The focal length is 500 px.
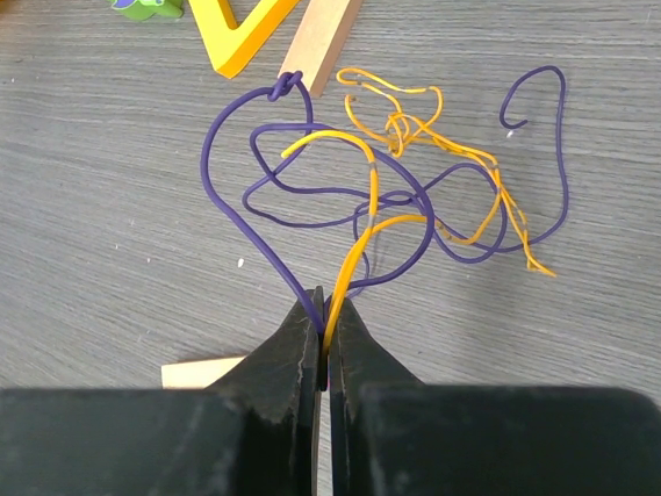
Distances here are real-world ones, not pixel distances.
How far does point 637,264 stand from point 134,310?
311mm

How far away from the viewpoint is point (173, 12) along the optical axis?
0.35m

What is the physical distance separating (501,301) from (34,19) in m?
0.46

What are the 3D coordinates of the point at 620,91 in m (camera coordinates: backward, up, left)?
(-0.225, 0.071, -0.132)

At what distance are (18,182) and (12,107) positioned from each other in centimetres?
7.1

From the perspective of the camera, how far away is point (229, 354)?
31.7 cm

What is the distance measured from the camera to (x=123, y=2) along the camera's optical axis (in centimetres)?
35.7

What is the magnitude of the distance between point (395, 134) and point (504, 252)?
0.09m

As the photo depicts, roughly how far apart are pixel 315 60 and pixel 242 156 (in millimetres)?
77

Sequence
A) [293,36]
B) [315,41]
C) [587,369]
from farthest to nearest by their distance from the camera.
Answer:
1. [293,36]
2. [315,41]
3. [587,369]

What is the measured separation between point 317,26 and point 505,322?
0.19 metres

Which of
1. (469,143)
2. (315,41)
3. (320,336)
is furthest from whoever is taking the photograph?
(315,41)

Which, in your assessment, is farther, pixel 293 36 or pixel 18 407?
pixel 293 36

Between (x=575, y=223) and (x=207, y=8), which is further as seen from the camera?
(x=207, y=8)

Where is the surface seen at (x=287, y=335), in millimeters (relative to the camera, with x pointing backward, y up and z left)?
(-107, -19, 9)

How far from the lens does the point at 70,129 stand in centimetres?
40.5

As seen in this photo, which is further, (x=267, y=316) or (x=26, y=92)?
(x=26, y=92)

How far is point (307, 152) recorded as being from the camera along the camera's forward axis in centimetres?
30.0

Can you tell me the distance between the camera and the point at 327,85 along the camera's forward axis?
0.30m

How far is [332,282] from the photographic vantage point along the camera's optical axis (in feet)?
0.94

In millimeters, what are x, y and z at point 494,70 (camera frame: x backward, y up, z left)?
(-252, 90, -83)

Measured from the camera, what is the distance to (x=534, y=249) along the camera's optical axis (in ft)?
0.78

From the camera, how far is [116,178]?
1.230ft
